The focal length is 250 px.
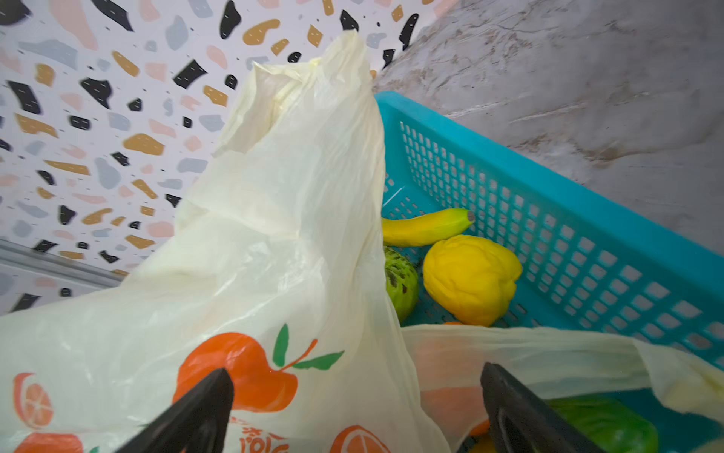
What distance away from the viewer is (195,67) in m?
0.432

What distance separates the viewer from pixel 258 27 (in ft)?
1.382

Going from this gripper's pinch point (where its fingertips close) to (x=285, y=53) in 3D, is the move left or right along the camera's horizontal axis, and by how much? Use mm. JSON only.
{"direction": "left", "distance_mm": 129}

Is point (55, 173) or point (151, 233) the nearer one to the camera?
point (55, 173)

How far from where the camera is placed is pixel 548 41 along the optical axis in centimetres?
30.6

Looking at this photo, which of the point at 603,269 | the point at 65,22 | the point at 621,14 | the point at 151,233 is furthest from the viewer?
the point at 151,233

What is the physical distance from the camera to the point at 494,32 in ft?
1.188

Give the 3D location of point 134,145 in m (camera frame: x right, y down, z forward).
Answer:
(-0.422, -0.168, 0.478)

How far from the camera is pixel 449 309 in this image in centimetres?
20.1

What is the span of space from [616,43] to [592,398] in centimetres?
32.4

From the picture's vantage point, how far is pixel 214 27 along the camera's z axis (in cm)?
40.6

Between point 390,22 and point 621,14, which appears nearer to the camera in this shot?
point 621,14

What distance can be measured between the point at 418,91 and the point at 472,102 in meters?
0.101

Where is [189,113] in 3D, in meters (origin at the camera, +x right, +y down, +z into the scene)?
(-0.315, -0.221, 0.473)

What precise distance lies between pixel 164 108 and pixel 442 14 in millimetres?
536

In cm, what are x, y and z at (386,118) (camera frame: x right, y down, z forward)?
(3.1, -12.2, 27.2)

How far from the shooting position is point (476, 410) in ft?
0.544

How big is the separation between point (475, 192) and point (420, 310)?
116mm

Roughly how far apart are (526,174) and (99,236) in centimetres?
80.8

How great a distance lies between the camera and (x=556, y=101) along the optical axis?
0.888ft

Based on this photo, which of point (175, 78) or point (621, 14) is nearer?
point (621, 14)

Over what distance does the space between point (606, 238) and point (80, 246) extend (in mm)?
878

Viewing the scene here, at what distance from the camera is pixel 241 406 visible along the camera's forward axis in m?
0.109

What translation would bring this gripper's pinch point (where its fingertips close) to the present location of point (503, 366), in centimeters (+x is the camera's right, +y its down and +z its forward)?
(9.2, 2.3, 6.4)

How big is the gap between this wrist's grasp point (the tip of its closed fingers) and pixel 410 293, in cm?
13.4

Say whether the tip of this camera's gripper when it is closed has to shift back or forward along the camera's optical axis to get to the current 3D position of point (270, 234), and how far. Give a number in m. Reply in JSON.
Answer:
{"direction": "forward", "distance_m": 0.030}

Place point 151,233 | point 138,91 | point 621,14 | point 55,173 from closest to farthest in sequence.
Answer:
point 621,14, point 138,91, point 55,173, point 151,233
